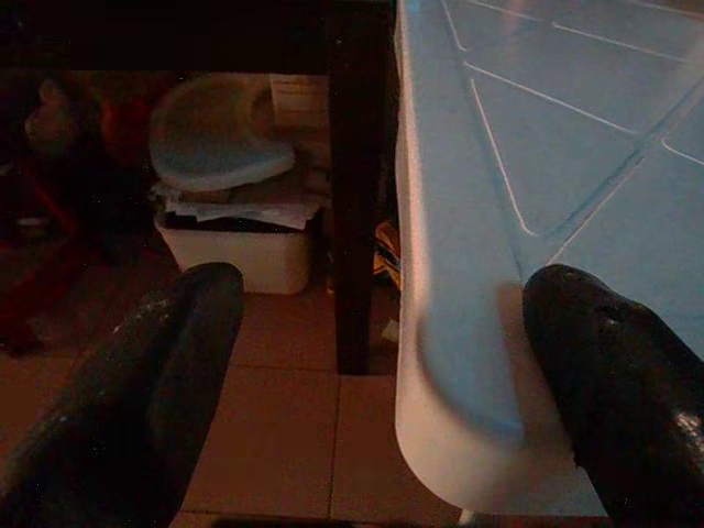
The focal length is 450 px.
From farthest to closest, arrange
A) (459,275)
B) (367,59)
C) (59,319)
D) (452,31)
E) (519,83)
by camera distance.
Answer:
1. (59,319)
2. (367,59)
3. (452,31)
4. (519,83)
5. (459,275)

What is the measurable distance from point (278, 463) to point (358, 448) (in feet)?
0.44

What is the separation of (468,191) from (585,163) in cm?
5.2

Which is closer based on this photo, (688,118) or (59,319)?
(688,118)

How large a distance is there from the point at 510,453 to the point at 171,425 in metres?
0.06

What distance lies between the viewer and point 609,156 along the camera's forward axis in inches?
6.60

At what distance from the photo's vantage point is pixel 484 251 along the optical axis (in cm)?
12.4

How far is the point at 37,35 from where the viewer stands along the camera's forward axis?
432mm

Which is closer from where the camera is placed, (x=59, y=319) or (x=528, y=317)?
(x=528, y=317)

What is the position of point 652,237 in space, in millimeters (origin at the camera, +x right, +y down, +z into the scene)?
(90, -10, 135)

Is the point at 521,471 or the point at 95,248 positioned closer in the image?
the point at 521,471

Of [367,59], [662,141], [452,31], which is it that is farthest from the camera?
[367,59]

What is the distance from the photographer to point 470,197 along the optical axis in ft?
0.47

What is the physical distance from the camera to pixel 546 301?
0.281 feet

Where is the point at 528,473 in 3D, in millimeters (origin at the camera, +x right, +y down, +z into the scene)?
(32, 38, 84)

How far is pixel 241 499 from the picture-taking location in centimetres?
69.7

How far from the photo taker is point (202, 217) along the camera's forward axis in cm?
85.0

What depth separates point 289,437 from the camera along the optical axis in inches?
30.01

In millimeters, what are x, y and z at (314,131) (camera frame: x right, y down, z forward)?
(-89, -284, 913)

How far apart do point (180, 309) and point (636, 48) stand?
0.29m

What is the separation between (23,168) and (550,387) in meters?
1.01

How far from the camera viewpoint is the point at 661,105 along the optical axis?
202mm

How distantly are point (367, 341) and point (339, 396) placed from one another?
4.62 inches
